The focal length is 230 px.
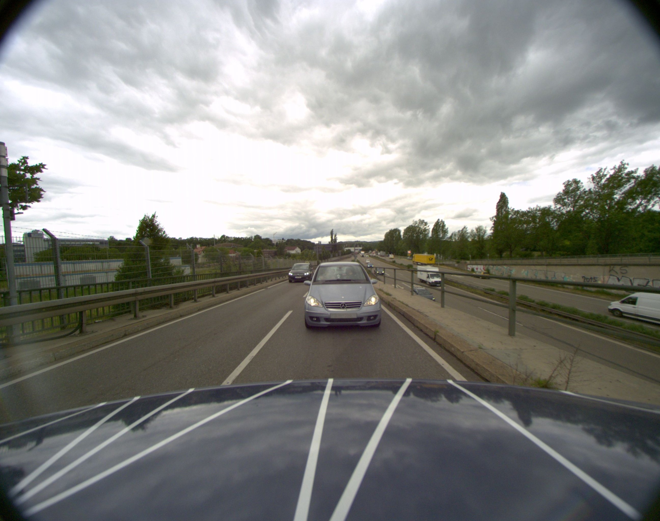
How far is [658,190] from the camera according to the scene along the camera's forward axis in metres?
37.7

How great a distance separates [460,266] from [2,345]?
75.2 metres

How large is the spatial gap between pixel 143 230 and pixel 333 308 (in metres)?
10.8

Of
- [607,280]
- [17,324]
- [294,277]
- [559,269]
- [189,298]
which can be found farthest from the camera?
[559,269]

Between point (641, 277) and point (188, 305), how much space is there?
1722 inches

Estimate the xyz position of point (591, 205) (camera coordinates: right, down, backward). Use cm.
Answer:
(4579, -1019, -4085)

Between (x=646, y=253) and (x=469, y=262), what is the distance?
39.6 metres

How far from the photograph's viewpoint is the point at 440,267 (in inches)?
2848

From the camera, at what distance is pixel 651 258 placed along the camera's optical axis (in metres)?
30.0

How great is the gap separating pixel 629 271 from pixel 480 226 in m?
55.7

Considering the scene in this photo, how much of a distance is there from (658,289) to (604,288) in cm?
519

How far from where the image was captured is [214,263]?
1202cm

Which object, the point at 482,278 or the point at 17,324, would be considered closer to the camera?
the point at 17,324

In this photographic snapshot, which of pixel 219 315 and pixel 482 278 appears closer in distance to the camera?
pixel 219 315

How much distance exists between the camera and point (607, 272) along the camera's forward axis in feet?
95.9

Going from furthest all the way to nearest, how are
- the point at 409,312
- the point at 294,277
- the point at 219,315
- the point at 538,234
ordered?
the point at 538,234 → the point at 294,277 → the point at 219,315 → the point at 409,312

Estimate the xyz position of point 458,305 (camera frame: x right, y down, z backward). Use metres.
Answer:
(13.84, 4.68, -25.29)

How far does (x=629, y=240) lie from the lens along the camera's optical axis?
40.5 metres

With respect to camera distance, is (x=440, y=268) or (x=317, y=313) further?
(x=440, y=268)

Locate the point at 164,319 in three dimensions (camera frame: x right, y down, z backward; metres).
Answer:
(-4.86, 1.64, -6.77)

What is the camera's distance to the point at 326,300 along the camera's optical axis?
5173 millimetres

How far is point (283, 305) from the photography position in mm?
9221

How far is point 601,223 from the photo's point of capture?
1623 inches
